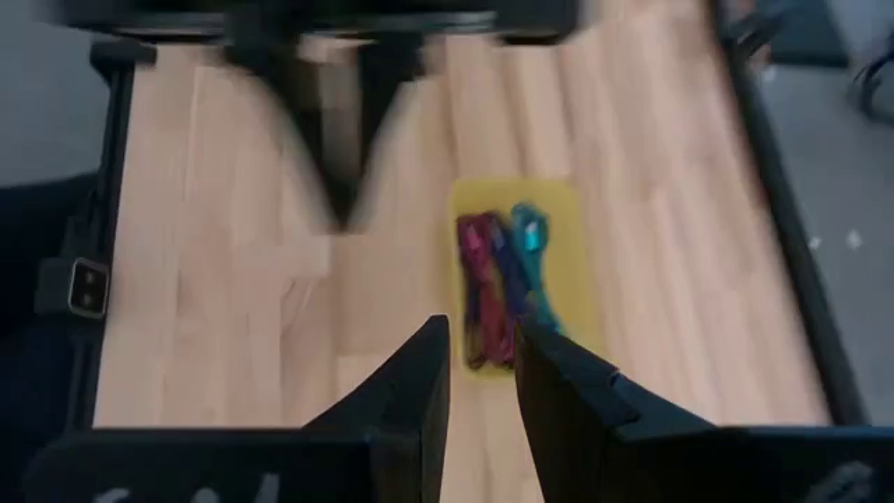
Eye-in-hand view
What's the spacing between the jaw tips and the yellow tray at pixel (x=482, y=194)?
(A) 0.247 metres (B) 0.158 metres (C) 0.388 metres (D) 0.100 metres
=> C
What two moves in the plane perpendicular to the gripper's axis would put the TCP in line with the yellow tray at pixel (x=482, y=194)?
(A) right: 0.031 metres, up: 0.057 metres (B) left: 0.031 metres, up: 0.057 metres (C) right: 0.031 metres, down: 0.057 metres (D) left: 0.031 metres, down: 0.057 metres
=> C
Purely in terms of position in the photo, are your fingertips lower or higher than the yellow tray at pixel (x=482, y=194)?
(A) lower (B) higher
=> A
